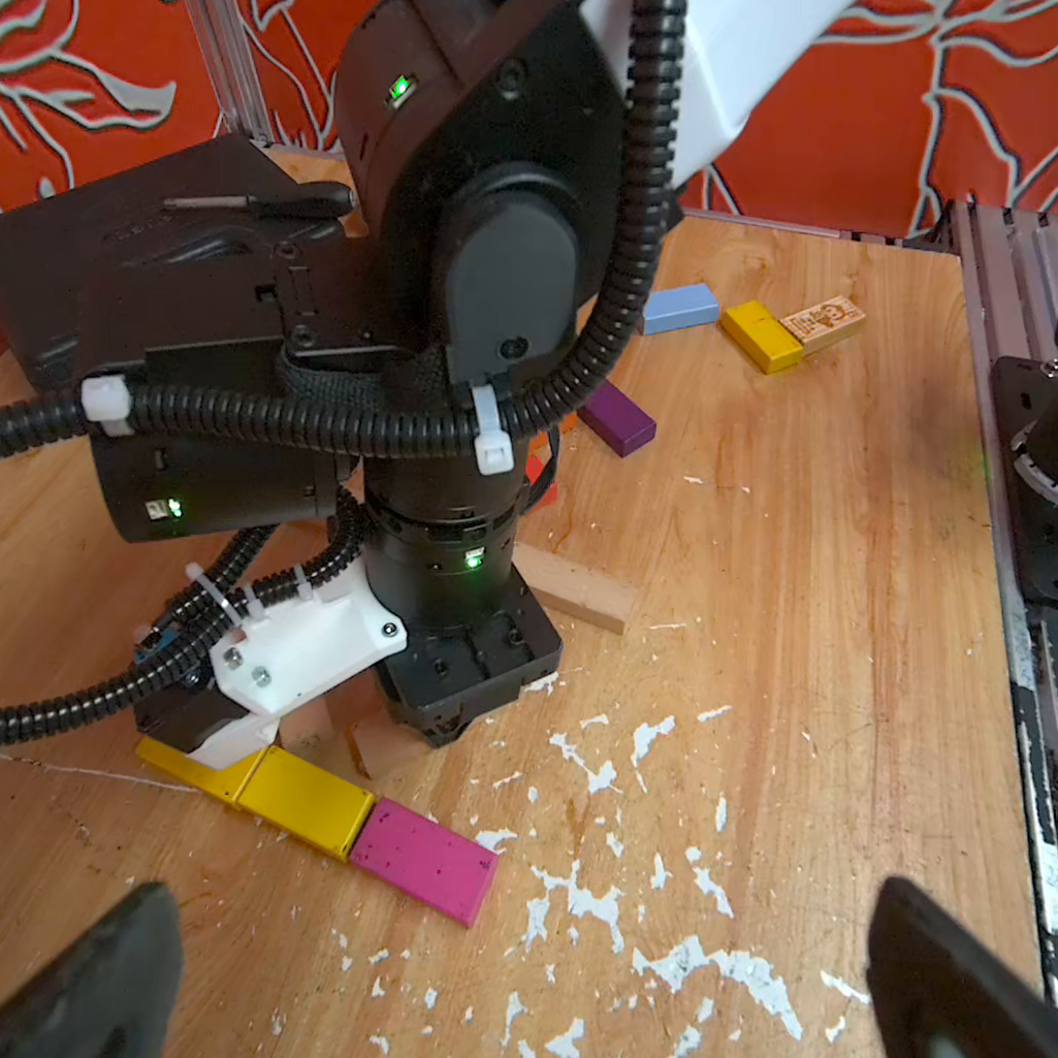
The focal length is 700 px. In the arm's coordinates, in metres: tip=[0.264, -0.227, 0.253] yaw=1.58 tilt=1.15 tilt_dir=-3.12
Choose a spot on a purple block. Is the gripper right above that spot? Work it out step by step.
Purple block: pixel (411, 854)
Going straight down, the gripper lands at: (550, 1049)
Offset right in the picture ≈ -0.059 m
Offset up in the picture ≈ 0.067 m
Picture right, in the arm's axes = (cos(yaw), sin(yaw)) = (cos(1.58), sin(1.58)) = (-0.009, 1.000)
Picture up, in the arm's axes = (-sin(yaw), cos(yaw)) = (-1.000, -0.009)
Move = offset right × picture right + offset up × picture up = -0.059 × (-0.009, 1.000) + 0.067 × (-1.000, -0.009) = (-0.066, -0.060) m
Goal = tip + move = (0.264, -0.227) + (-0.066, -0.060) = (0.198, -0.287) m
Length of the move = √((-0.066)² + (-0.060)²) = 0.089 m
Lined up (within 0.02 m)? 0.089 ≥ 0.02, so no
